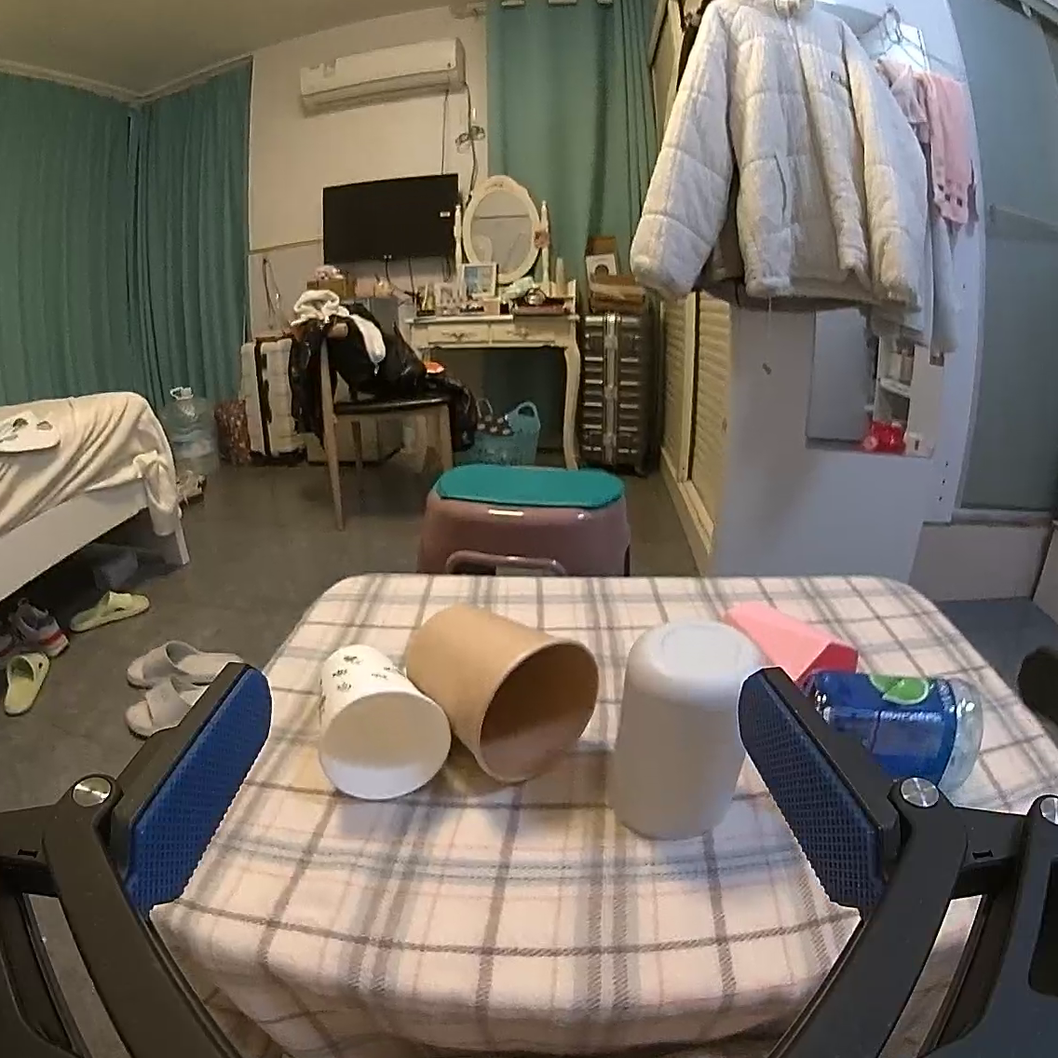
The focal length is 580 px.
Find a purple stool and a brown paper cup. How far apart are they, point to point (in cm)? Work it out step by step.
Purple stool: pixel (536, 519), depth ≈ 84.6 cm
Brown paper cup: pixel (548, 678), depth ≈ 34.2 cm
Gap in the image plane ≈ 9.1 cm
Depth gap = 84.6 − 34.2 = 50.4 cm
Total distance = √(gap in the image plane² + depth gap²) = √(9.1² + 50.4²) = 51.2 cm
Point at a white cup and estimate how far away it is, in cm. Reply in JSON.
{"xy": [386, 738], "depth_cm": 28.5}
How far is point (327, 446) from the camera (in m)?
1.928
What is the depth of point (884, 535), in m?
1.276
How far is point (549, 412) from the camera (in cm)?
262.6
